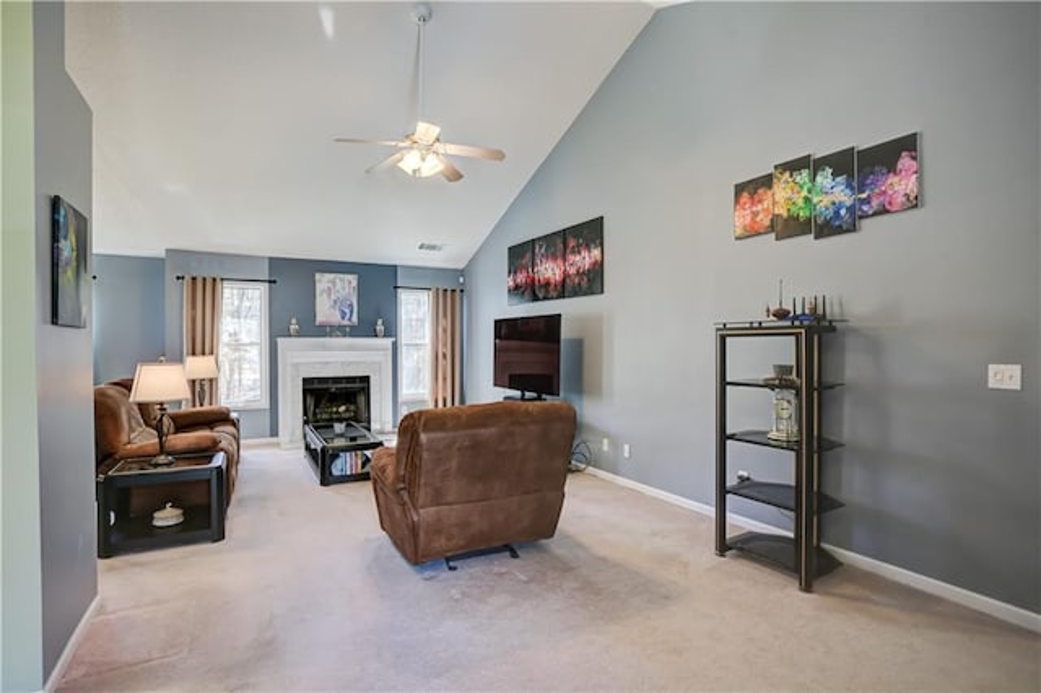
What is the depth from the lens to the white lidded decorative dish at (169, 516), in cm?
351.4
